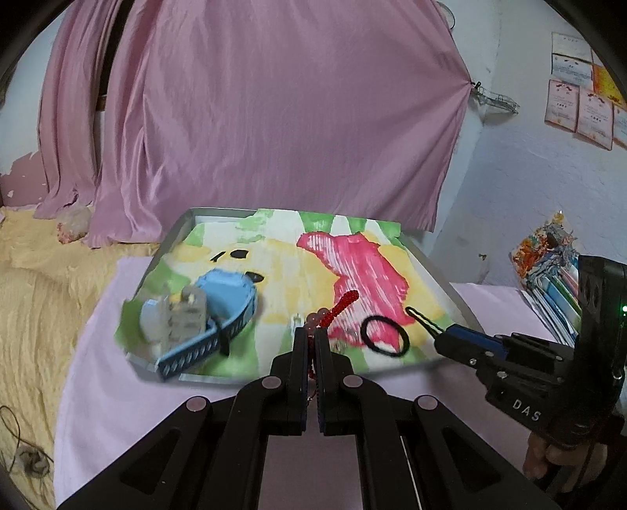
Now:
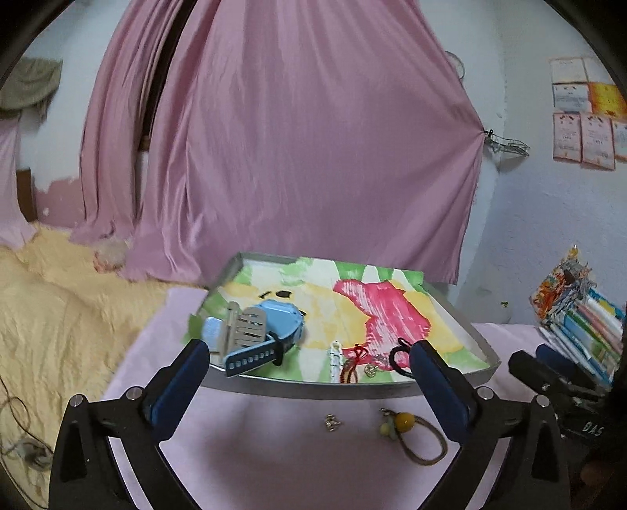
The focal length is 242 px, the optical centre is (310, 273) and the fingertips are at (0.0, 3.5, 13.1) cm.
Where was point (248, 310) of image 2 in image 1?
[188, 290]
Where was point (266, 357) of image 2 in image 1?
[208, 351]
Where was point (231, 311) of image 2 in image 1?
[163, 299]
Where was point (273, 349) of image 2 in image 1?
[217, 338]
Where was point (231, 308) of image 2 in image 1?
[162, 296]
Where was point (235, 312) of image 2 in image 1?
[166, 301]
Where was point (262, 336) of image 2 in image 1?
[201, 325]
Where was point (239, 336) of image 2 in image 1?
[173, 329]
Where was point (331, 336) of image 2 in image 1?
[293, 304]
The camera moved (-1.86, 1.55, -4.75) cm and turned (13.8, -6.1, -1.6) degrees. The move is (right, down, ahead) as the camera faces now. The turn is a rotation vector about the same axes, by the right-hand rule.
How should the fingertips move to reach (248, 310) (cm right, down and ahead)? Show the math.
In image 1: (188, 290)
Lens distortion: too large to triangulate
Estimated depth ≈ 20.3 cm
Right of the camera = (x - centre x) · depth / focal length = (248 - 310) · 20.3 / 242 = -5.2 cm
Down from the camera = (y - centre y) · depth / focal length = (310 - 273) · 20.3 / 242 = 3.1 cm
From the fingertips = (right, down, depth) - fingertips = (-5.2, 3.1, 20.3) - (0.0, 3.5, 13.1) = (-5.2, -0.4, 7.2) cm
Between the fingers? no
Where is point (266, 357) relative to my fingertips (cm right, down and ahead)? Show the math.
In image 1: (208, 351)
Lens distortion: noticeable, but triangulation still works here
With the camera's turn undone = (208, 351) rotated by (-13.8, 6.1, 1.6) degrees = (225, 414)
Shift in y = 414 - 357 = 57 px
Pixels from centre = 414 - 273 = 141 px
Depth = (focal length · move down - pixels from centre · move ahead) / shift = (242 · 1.55 - 141 · (-4.75)) / 57 = (375.1 - (-669.75)) / 57 = 1044.85 / 57 = 18.3 cm
Right of the camera ≈ -3.5 cm
Down from the camera ≈ 6.7 cm
From the fingertips = (right, down, depth) - fingertips = (-3.5, 6.7, 18.3) - (0.0, 3.5, 13.1) = (-3.5, 3.2, 5.2) cm
Between the fingers? no
